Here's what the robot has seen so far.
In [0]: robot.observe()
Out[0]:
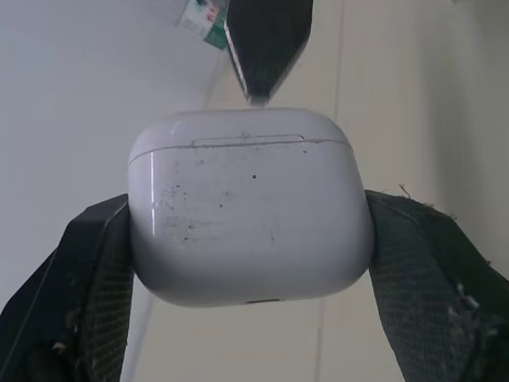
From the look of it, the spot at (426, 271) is 72 mm from the camera.
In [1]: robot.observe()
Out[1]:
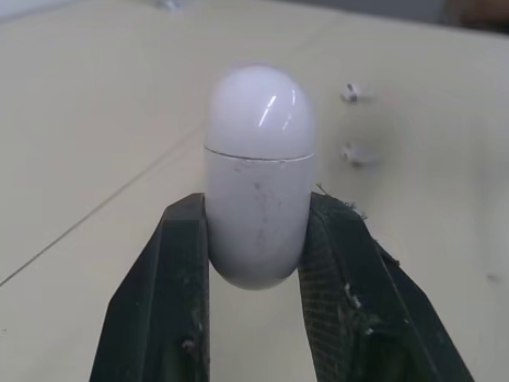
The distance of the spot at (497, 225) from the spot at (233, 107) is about 260 mm.
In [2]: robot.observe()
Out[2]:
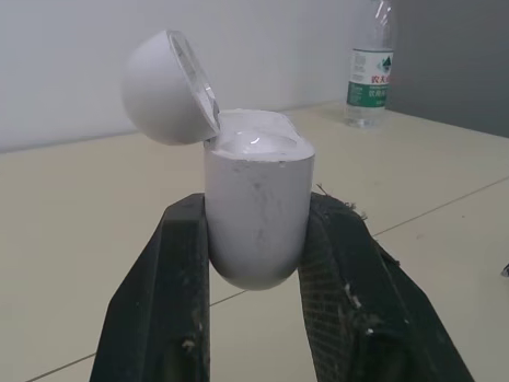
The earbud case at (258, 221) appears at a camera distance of 78 mm.
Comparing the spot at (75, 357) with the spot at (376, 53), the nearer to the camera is the spot at (75, 357).
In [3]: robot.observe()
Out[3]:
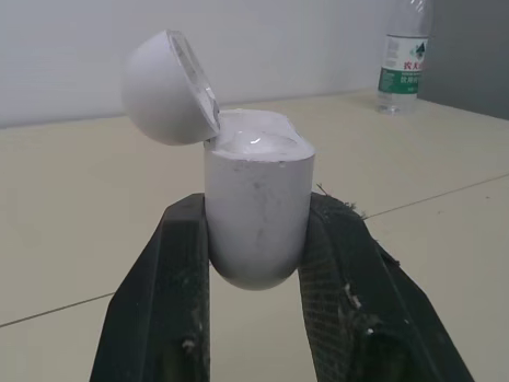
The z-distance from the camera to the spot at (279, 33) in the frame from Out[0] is 131 mm.
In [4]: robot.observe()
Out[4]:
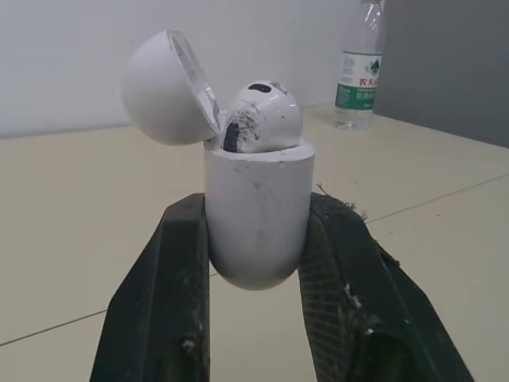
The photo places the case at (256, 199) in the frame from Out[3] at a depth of 76 mm.
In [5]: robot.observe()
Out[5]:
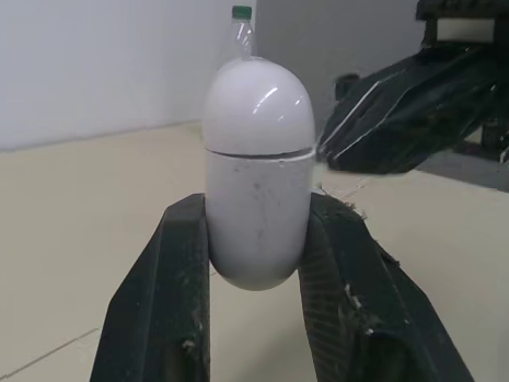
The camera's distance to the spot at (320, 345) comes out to 75 mm.
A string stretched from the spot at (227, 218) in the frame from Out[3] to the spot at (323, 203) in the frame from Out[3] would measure 19 mm.
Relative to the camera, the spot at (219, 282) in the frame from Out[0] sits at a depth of 85 mm.
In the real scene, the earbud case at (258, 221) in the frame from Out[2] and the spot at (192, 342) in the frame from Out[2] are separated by 26 mm, point to point.
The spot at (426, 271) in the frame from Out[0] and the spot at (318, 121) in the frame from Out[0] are 40 mm apart.
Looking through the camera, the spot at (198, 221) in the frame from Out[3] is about 78 mm away.
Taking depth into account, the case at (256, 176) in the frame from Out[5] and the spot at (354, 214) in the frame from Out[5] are 21 mm apart.
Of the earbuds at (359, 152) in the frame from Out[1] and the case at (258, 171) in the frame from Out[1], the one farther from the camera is the earbuds.
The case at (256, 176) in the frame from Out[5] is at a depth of 76 mm.
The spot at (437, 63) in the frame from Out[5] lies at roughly 147 mm from the camera.
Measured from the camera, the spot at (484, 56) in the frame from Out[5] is 152 mm away.
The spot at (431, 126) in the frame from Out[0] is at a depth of 240 mm.
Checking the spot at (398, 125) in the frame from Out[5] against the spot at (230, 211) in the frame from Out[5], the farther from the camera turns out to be the spot at (398, 125) in the frame from Out[5].
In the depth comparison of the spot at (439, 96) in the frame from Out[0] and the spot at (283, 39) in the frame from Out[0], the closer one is the spot at (283, 39) in the frame from Out[0].
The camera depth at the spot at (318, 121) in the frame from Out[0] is 97 mm.
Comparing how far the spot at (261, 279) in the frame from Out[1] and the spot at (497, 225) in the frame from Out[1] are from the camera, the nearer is the spot at (261, 279) in the frame from Out[1].
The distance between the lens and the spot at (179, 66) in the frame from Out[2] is 71 mm.
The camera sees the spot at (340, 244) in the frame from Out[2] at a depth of 73 mm.
